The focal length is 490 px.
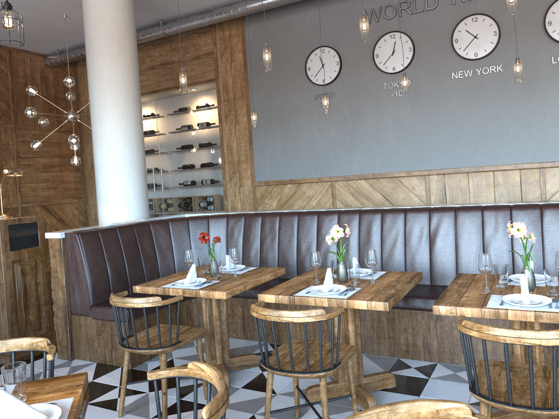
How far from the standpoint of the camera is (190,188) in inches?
327

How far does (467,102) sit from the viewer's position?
6.01 meters

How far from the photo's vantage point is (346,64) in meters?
6.73

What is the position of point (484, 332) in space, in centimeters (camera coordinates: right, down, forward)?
(86, 51, 205)

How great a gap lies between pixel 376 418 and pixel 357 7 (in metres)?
6.24

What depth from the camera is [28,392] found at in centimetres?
182

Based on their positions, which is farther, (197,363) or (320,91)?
(320,91)

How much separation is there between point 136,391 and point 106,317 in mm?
794

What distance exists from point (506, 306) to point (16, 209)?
8.13m

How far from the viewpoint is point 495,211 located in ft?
13.0

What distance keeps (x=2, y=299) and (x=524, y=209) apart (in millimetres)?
4528

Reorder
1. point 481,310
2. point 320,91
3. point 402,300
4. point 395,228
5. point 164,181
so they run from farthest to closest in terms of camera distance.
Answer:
point 164,181, point 320,91, point 395,228, point 402,300, point 481,310

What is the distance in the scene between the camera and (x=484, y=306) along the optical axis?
251cm

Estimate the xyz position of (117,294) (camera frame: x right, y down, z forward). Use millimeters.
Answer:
(-1093, 572, 3308)

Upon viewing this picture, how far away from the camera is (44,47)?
841cm

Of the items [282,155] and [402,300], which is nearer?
[402,300]

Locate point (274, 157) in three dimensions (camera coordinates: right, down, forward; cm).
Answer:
(-7, -80, 742)

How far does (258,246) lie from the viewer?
5013 millimetres

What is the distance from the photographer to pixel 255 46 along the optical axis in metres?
7.41

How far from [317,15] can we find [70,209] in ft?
19.0

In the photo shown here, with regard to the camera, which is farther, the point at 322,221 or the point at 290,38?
the point at 290,38

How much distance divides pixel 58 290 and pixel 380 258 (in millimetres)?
2905

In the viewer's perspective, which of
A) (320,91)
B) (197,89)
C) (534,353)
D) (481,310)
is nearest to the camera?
(481,310)
